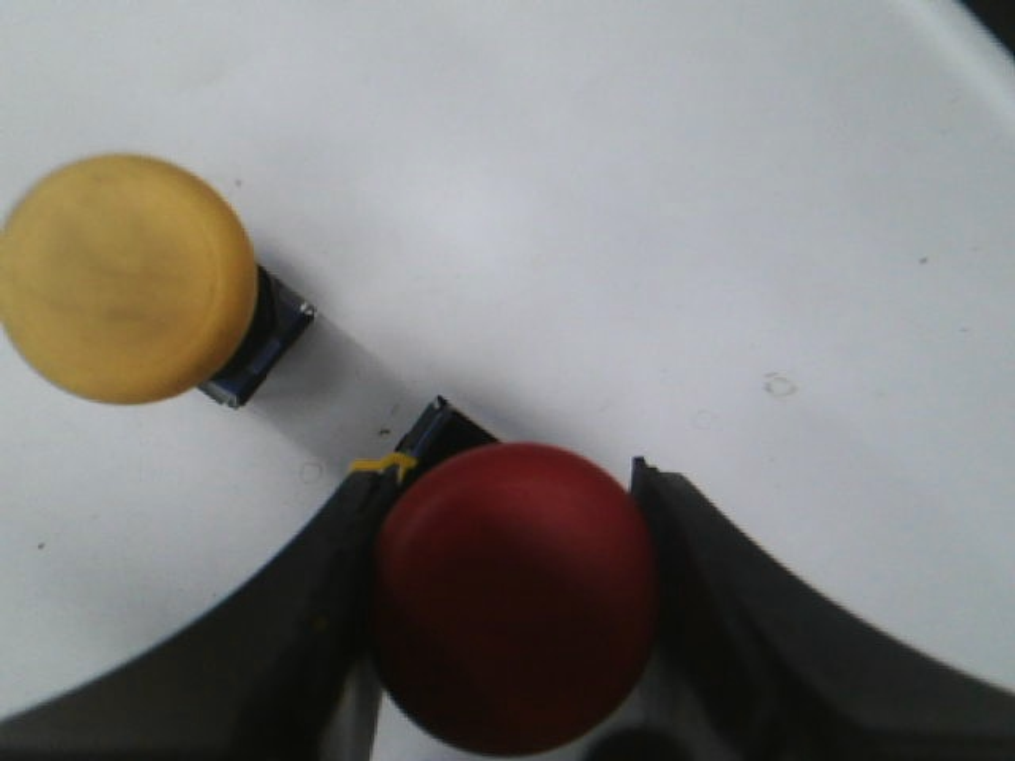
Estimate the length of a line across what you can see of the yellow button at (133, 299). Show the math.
Actual size ≈ 3.8 cm
Endpoints: (62, 389), (218, 194)
Size in pixels = √((218 - 62)² + (389 - 194)²) = 250 px
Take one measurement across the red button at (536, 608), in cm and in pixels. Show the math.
Actual size ≈ 3.7 cm
Endpoints: (374, 542), (648, 655)
Size in pixels = √((648 - 374)² + (655 - 542)²) = 296 px
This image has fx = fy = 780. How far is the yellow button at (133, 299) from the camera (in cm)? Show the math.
Distance from the camera = focal length × actual size / size in pixels = 780 × 3.8 / 250 = 11.9 cm
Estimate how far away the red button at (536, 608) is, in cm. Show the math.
Distance from the camera = focal length × actual size / size in pixels = 780 × 3.7 / 296 = 9.8 cm
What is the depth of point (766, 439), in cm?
21.4
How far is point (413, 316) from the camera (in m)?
0.201
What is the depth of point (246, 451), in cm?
19.4
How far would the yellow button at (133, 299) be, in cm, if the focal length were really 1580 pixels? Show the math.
Distance from the camera = focal length × actual size / size in pixels = 1580 × 3.8 / 250 = 24.0 cm
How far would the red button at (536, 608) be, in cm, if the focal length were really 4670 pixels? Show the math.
Distance from the camera = focal length × actual size / size in pixels = 4670 × 3.7 / 296 = 58.4 cm
